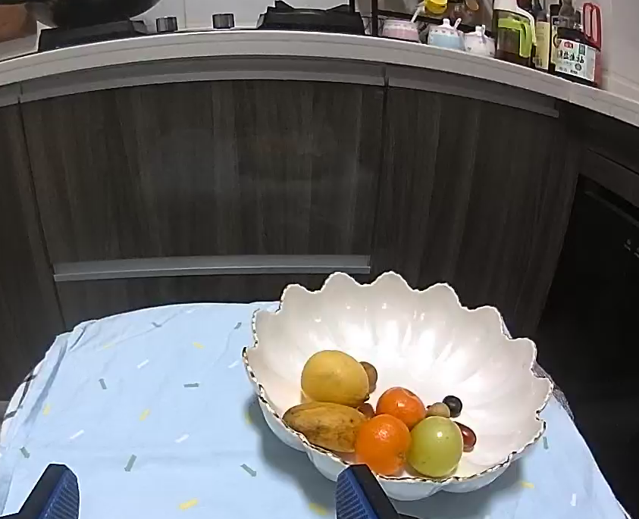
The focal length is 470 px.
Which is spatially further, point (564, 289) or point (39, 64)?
point (564, 289)

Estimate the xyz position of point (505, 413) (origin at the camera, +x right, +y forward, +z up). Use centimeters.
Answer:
(18.2, 40.1, -13.3)

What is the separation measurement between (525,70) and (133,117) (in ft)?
2.167

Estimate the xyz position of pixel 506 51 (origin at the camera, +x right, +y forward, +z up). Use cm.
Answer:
(44.6, 93.4, 48.4)

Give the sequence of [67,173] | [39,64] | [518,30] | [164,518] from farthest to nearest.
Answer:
[518,30] > [67,173] > [39,64] > [164,518]

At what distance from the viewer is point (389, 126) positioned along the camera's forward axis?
2.481 ft

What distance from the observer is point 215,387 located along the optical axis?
0.431m

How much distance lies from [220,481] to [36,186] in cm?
61.1

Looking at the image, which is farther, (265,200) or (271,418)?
(265,200)

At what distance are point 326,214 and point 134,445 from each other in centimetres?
54.0

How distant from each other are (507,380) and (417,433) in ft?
0.452

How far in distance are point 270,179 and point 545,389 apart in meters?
0.534

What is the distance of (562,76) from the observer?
0.833 m

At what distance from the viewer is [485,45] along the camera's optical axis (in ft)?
3.159

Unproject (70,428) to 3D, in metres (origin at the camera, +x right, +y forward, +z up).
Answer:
(-0.218, 0.350, -0.146)

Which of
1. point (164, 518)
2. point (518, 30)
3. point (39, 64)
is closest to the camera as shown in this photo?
point (164, 518)

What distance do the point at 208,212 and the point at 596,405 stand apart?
788 mm

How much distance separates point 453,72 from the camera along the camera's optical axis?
2.326 feet

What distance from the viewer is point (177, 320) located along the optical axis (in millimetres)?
525

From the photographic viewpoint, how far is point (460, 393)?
450mm

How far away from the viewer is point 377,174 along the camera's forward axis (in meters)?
0.789

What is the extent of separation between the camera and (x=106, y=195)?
2.347 ft
